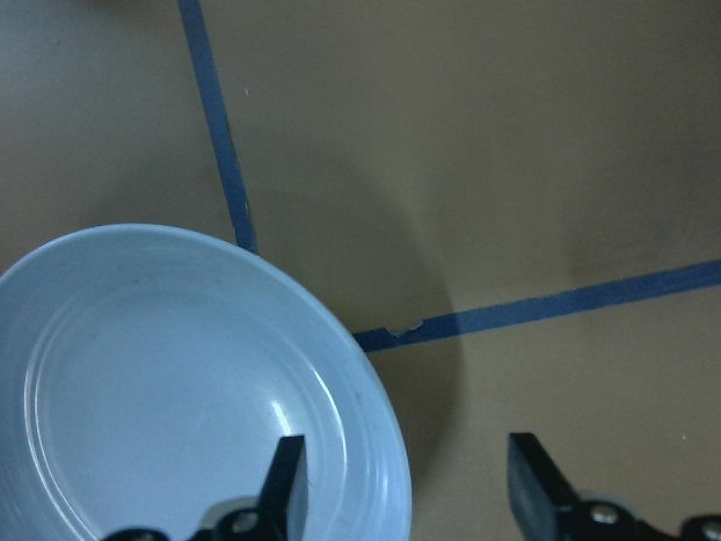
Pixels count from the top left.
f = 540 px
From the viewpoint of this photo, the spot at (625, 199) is 21.4 centimetres away.
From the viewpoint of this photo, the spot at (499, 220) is 22.5 centimetres away.
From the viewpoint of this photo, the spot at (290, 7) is 23.1 centimetres away.
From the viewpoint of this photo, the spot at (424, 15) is 22.1 centimetres away.
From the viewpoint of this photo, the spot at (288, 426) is 24.6 centimetres away.
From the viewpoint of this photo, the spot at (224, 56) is 23.9 centimetres away.
